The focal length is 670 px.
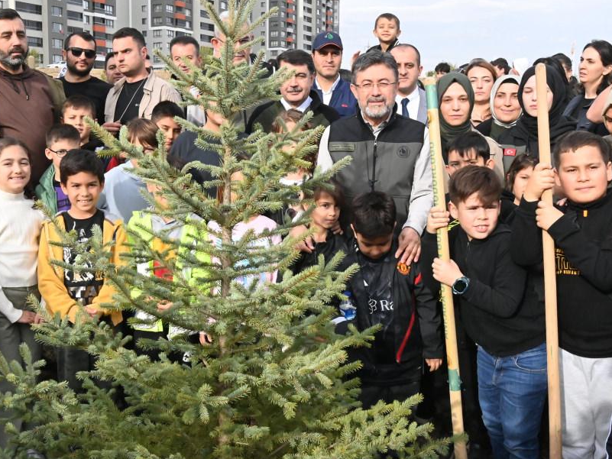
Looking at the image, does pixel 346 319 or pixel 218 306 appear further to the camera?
pixel 346 319

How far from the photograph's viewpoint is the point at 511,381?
4.26 metres

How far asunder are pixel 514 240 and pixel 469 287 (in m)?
0.41

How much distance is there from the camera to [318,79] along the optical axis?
7513 mm

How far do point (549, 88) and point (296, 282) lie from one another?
4567 mm

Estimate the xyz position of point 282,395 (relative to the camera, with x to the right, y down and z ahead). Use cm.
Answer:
(-9, 59, 243)

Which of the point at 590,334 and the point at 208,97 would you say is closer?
the point at 208,97

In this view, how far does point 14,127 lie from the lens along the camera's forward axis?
19.2 feet

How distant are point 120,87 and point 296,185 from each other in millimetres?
5113

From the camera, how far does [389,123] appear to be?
201 inches

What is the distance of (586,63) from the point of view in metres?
6.99

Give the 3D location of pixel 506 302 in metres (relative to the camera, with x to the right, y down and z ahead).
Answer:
(1.24, 0.45, 4.24)

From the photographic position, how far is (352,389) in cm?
292

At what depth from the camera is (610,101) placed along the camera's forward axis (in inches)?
196

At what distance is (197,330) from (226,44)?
1022 millimetres

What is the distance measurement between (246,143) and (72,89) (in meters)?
5.45

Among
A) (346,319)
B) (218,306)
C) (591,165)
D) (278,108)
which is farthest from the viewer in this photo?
(278,108)

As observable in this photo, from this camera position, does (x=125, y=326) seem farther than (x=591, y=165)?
Yes

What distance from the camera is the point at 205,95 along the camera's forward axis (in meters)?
2.40

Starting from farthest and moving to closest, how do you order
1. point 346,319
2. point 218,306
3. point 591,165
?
point 346,319
point 591,165
point 218,306

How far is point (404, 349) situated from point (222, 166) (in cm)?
263

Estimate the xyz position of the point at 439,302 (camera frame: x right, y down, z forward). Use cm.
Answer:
(95, 51, 484)

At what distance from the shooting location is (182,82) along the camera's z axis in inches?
95.7
